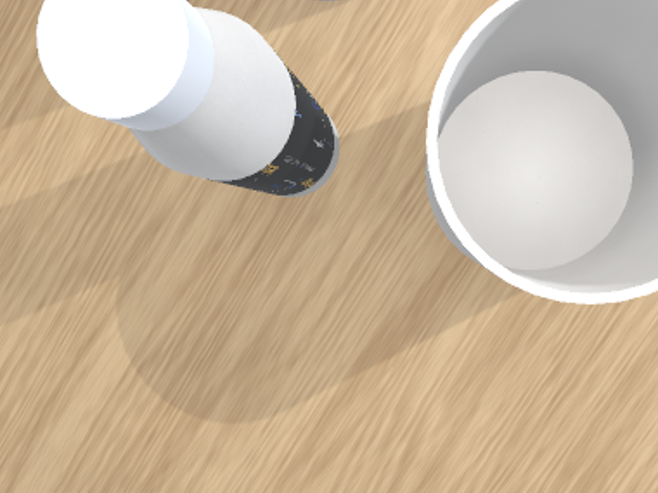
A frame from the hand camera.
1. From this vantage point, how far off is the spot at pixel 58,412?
The depth is 27.5 cm.
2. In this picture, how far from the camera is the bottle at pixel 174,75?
Roughly 11.0 cm.
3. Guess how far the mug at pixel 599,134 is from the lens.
That's 22.3 cm.
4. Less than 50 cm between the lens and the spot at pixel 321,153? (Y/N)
Y.
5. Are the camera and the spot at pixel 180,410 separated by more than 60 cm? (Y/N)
N.
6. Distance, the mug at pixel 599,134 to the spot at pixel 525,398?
Around 12.0 cm, point to point.
